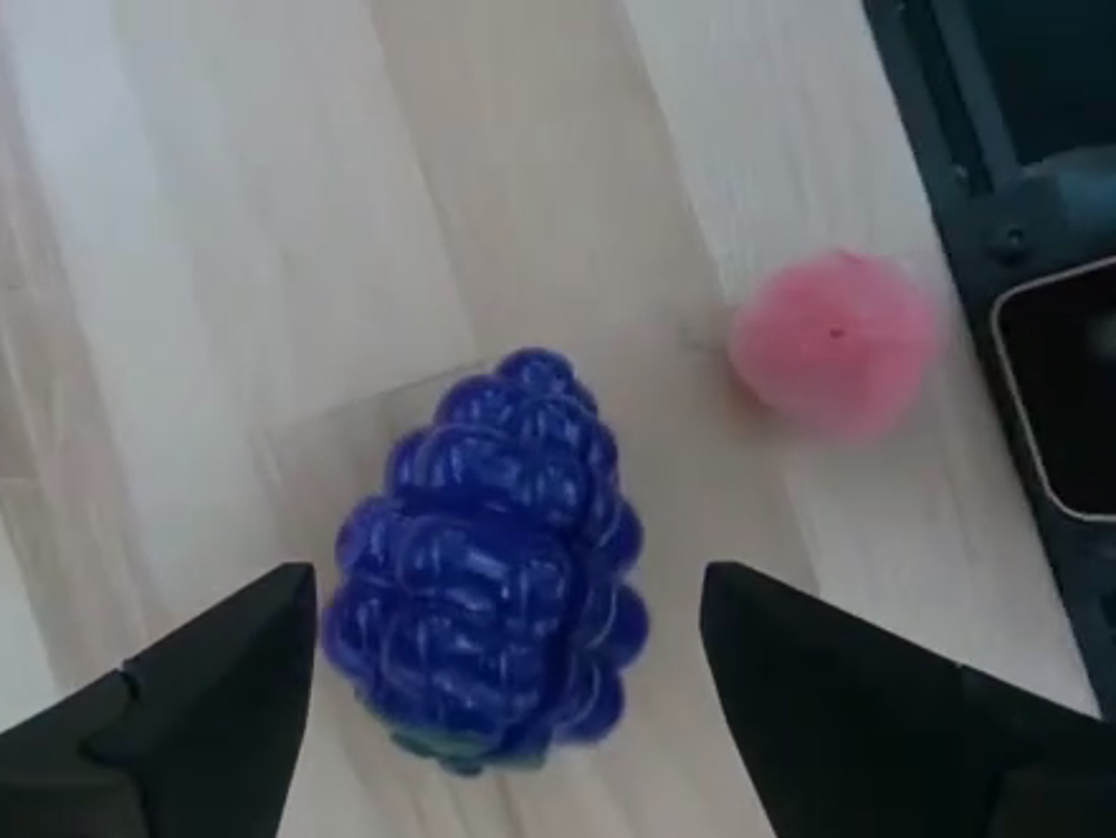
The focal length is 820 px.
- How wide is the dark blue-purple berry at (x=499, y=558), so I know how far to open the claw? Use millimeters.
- approx. 51 mm
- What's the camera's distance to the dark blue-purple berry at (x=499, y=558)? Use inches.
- approx. 4.4 in
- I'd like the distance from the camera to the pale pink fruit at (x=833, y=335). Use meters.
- approx. 0.129 m
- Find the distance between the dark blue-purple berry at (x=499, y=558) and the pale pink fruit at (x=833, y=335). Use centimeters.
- approx. 6.6 cm
